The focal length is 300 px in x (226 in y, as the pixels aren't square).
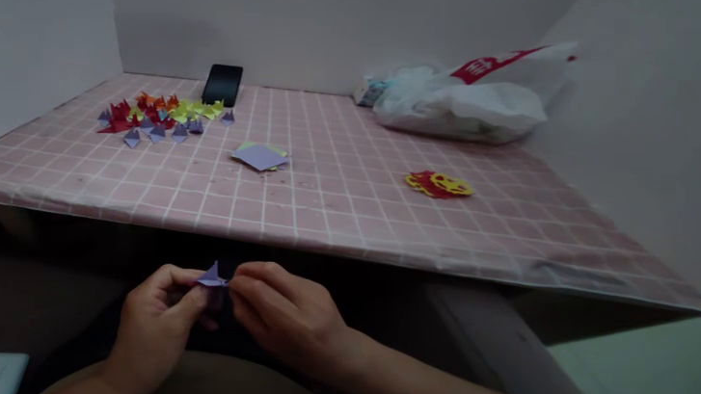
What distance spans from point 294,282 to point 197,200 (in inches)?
7.96

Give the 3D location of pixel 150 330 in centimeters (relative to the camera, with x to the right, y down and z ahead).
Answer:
(-14.0, 13.9, 19.6)

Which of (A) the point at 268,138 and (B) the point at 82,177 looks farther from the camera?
(A) the point at 268,138

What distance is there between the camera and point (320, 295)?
0.246 metres

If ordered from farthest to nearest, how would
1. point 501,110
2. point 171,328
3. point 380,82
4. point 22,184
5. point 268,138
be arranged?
point 380,82
point 501,110
point 268,138
point 22,184
point 171,328

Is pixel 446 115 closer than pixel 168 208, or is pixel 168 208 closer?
pixel 168 208

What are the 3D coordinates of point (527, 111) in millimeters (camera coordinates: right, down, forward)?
(267, -195, 697)

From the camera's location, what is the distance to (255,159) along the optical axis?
47.0 cm

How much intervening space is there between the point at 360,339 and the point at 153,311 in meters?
0.171

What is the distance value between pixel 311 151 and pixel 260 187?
0.171 meters

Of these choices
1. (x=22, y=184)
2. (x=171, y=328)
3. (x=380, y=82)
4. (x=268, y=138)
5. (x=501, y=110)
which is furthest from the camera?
(x=380, y=82)

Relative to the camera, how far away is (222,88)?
61.7 centimetres

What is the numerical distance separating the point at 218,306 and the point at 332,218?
0.213m

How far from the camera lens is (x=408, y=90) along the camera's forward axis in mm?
757

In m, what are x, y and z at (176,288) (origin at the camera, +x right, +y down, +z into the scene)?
(-0.149, 0.118, 0.250)

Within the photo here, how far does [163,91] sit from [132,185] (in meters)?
0.426

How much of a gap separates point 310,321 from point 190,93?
2.120ft

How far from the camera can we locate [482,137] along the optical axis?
0.781 m

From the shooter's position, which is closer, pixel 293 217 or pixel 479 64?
pixel 293 217

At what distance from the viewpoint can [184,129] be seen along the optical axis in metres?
0.475

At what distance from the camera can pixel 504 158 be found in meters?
0.742

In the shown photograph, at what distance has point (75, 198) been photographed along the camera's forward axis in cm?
27.6

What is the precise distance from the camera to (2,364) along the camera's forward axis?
25.3 centimetres
